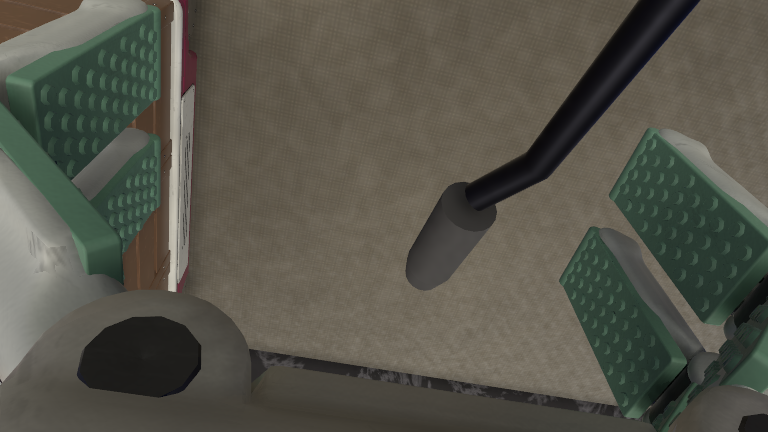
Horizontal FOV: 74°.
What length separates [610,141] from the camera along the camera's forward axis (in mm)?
1069

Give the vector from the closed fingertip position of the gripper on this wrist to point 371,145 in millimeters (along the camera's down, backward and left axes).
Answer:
(-135, -942, 28)

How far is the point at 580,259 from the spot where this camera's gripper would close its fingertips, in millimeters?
59

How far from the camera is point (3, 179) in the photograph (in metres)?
0.052

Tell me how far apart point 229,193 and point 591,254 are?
1.077 meters

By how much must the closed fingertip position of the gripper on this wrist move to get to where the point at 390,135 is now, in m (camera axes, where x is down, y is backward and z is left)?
(-0.154, -0.929, -0.011)

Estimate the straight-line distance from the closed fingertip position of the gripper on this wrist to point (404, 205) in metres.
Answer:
1.029

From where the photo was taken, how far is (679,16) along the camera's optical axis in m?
0.185

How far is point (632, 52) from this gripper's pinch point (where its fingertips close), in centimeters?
13.0

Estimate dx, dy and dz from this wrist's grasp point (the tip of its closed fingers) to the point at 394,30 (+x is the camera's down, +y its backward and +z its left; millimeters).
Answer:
(-327, -810, -17)

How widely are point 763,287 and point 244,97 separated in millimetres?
1011

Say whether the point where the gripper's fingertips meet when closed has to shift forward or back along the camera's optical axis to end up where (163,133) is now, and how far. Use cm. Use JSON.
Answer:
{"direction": "forward", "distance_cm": 70.8}

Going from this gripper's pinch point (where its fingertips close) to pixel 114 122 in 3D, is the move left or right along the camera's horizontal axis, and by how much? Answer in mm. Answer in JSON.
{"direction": "left", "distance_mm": 53}

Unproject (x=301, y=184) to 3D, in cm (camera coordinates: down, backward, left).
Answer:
(-6.9, -112.3, 18.1)

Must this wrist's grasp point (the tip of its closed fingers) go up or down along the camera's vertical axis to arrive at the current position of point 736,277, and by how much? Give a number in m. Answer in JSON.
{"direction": "down", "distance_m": 0.023}

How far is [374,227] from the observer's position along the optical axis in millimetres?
1190

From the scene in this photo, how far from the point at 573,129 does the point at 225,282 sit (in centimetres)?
117.1

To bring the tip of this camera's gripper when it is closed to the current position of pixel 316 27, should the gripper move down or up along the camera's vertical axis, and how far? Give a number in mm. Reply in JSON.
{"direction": "up", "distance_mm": 331}

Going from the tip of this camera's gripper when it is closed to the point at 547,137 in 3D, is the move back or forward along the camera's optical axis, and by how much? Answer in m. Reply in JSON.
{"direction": "forward", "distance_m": 0.123}

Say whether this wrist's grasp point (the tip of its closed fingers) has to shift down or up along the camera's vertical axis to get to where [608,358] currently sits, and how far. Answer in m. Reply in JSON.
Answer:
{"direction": "down", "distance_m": 0.046}
